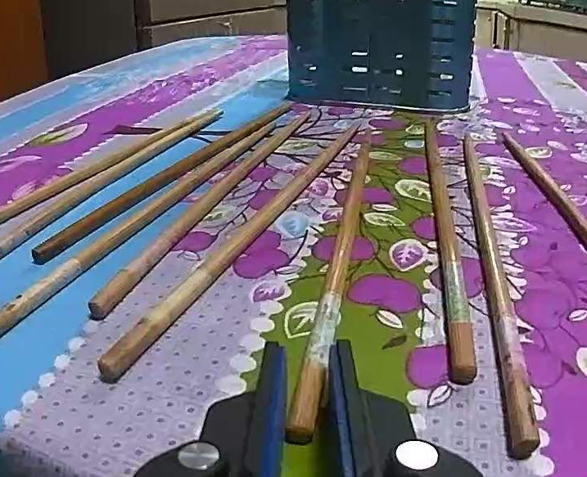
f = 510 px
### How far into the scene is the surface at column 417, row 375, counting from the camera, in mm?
129 millimetres

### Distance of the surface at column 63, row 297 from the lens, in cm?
16.6 centimetres

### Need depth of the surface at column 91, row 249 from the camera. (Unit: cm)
18.5 centimetres

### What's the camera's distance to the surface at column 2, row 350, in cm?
13.9 centimetres

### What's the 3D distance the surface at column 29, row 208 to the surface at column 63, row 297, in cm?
9.3 centimetres

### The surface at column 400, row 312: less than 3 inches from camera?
no

